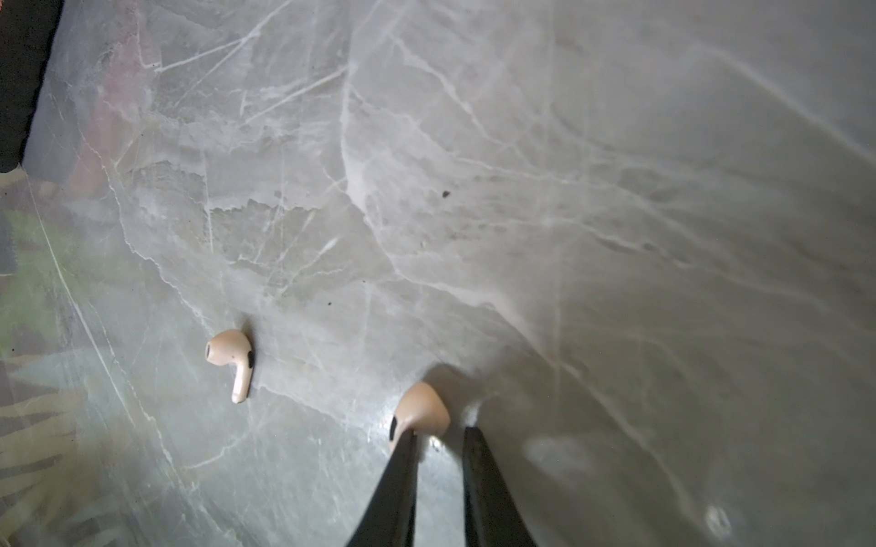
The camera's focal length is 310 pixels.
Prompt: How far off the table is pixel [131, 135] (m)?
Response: About 0.000 meters

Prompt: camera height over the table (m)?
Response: About 0.093 meters

